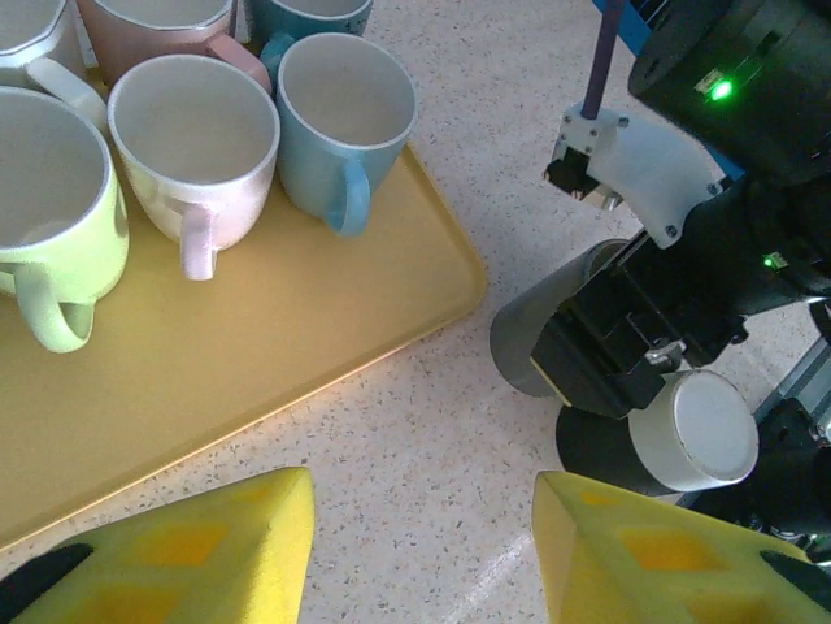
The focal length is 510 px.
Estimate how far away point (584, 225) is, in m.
0.46
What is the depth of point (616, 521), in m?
0.07
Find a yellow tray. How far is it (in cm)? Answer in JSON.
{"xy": [186, 363], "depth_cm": 30.8}
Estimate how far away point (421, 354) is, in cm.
36.4
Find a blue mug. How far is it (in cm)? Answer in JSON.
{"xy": [344, 94], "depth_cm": 31.2}
